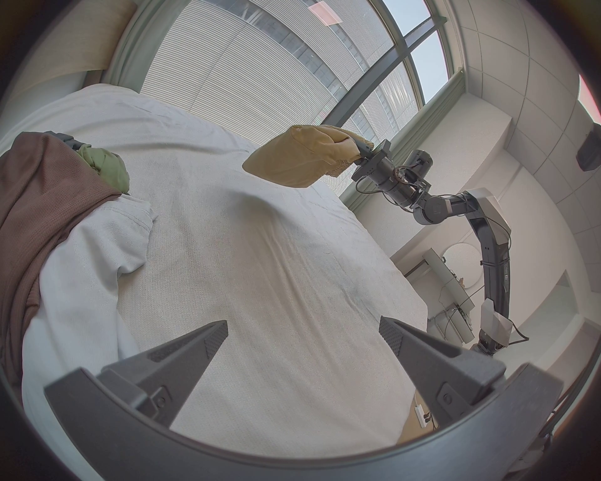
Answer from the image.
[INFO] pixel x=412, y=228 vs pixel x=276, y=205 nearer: pixel x=276, y=205
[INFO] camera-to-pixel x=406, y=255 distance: 2.24 metres
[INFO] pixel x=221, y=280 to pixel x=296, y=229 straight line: 0.28 metres
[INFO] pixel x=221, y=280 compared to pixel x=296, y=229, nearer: pixel x=221, y=280
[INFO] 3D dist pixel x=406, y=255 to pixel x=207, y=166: 2.69 metres
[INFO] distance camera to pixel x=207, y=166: 0.38 metres
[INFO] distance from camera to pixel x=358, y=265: 0.56 metres
